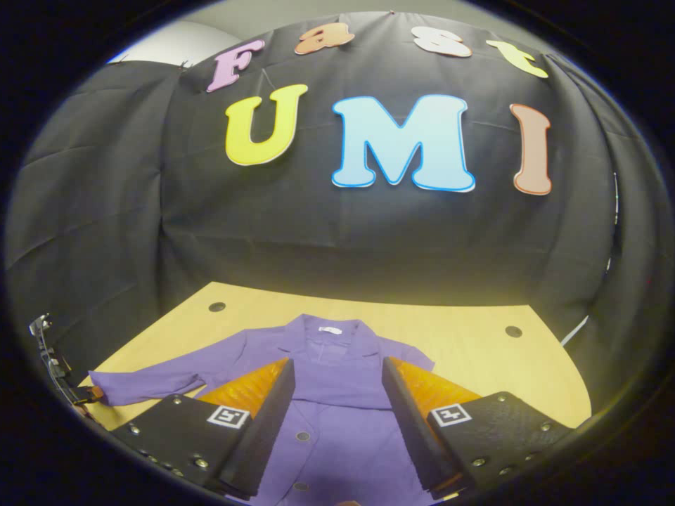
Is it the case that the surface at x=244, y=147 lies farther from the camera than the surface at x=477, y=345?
Yes
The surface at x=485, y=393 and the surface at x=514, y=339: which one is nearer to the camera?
surface at x=485, y=393
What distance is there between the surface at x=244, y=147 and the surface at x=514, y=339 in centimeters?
98.2
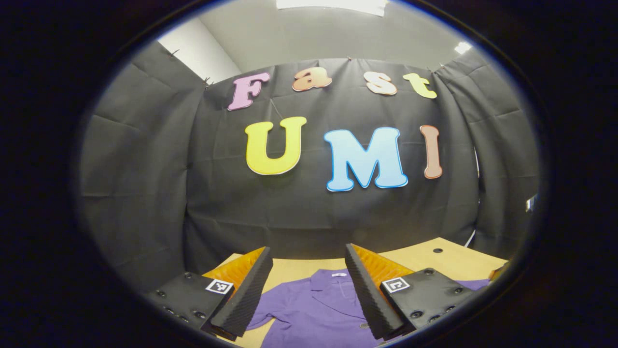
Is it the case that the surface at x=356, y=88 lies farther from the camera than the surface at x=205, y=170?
No
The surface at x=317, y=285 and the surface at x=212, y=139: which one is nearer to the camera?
surface at x=317, y=285
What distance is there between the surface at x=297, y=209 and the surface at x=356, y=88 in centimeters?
83.0
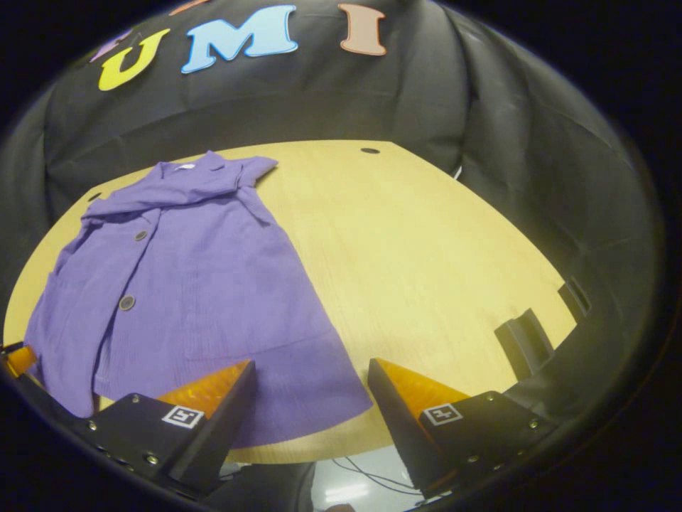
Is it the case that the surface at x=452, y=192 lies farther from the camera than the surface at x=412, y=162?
No
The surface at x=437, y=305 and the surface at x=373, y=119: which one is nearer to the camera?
surface at x=437, y=305
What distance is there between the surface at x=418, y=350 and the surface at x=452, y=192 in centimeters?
38.2
